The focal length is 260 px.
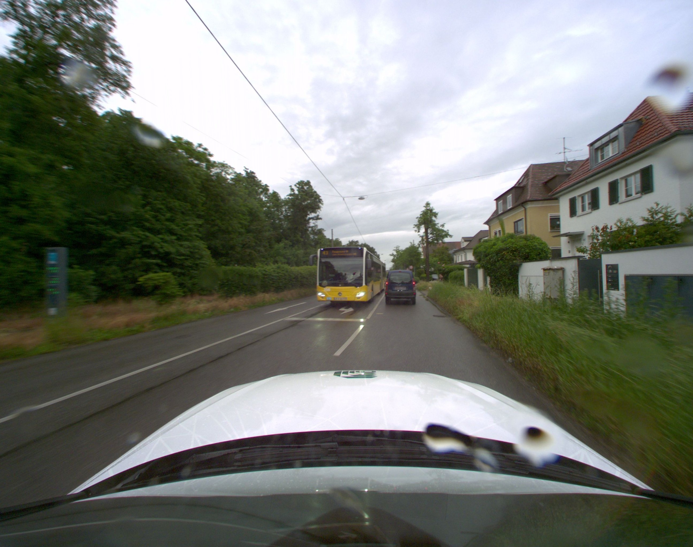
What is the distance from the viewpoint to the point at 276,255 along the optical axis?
31911mm

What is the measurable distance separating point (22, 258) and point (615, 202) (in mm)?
27296

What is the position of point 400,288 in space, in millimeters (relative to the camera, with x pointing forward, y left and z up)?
(13008, -2448, -806)

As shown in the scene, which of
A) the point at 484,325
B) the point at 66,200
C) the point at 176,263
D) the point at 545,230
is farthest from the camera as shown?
the point at 545,230

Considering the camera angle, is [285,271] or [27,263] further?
[285,271]

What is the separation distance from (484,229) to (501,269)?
44.1 metres

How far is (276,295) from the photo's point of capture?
16.4 m

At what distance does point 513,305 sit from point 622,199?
15777mm

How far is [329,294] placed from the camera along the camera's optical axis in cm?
1261

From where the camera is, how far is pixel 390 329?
7110 mm

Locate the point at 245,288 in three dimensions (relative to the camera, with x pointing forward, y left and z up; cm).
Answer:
(1367, 561, -87)

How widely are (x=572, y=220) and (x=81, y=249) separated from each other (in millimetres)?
30018

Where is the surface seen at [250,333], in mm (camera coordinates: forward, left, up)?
(6691, 2599, -1572)

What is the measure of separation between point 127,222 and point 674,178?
27.1 metres

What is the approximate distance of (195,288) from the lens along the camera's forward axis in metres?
16.8

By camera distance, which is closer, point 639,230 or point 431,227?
point 639,230

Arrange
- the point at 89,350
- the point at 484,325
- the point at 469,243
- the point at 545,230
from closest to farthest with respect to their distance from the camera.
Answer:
the point at 484,325, the point at 89,350, the point at 545,230, the point at 469,243

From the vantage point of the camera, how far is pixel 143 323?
791 centimetres

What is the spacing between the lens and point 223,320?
9090mm

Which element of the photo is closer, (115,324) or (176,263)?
(115,324)

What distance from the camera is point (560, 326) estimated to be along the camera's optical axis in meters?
3.34

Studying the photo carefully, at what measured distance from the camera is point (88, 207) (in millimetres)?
13844

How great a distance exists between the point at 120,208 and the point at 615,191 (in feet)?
88.3
